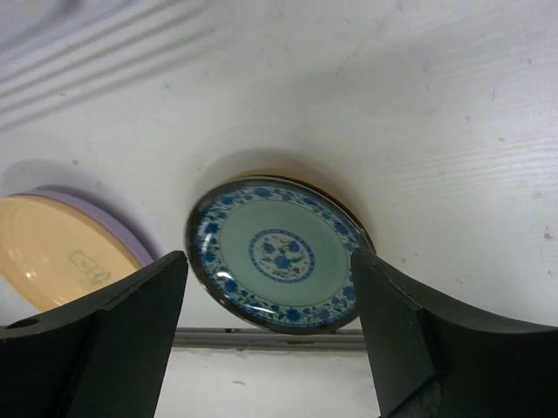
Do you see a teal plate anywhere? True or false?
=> true
